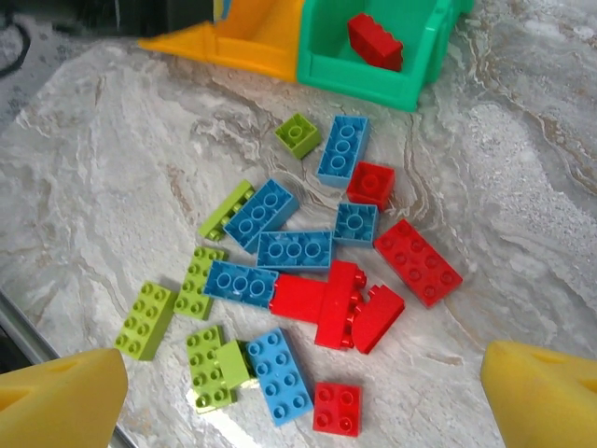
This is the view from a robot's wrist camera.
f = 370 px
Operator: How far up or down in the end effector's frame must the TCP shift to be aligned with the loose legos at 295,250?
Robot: Down 80 mm.
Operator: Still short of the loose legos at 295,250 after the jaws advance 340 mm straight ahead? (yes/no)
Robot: No.
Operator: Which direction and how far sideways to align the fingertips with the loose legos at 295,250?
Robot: Left 4 mm.
